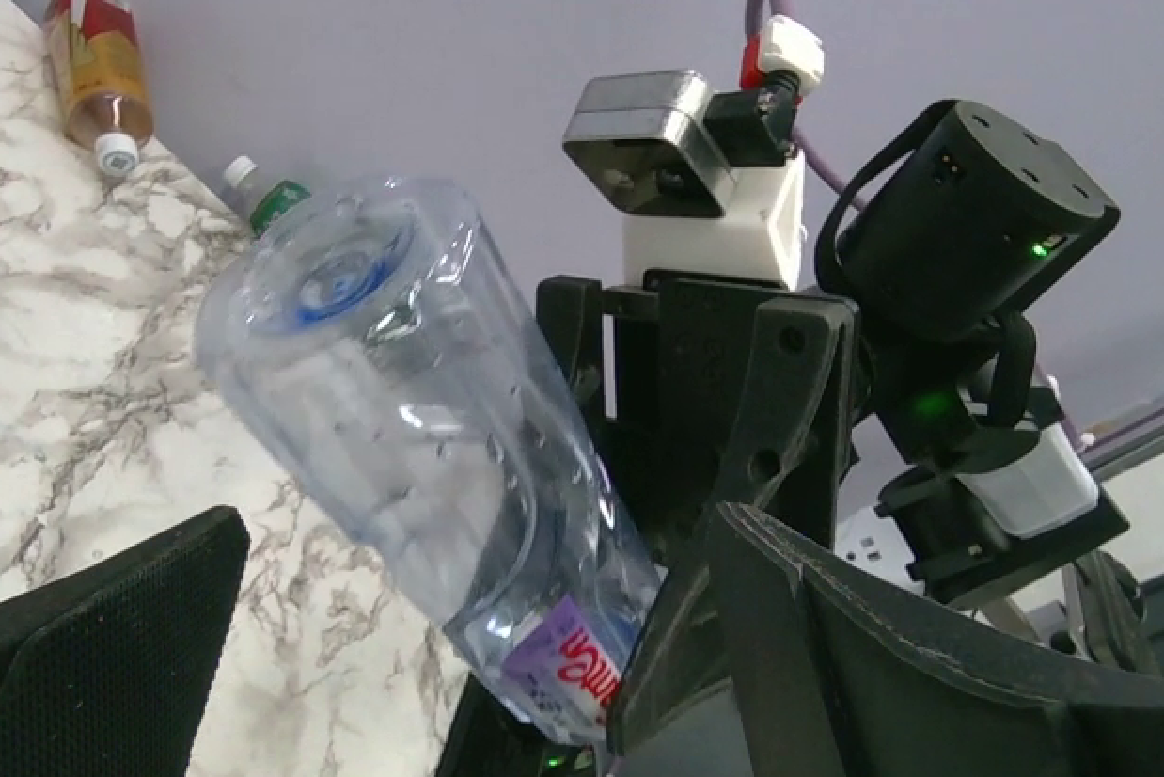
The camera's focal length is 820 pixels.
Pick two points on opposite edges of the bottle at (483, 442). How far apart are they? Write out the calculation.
Real span ≈ 5.1 cm
Edges: (365, 545), (561, 375)
Span in the image = √((561 - 365)² + (545 - 375)²) = 259 px
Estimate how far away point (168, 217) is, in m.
0.703
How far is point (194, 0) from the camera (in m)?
0.728
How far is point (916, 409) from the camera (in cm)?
32.3
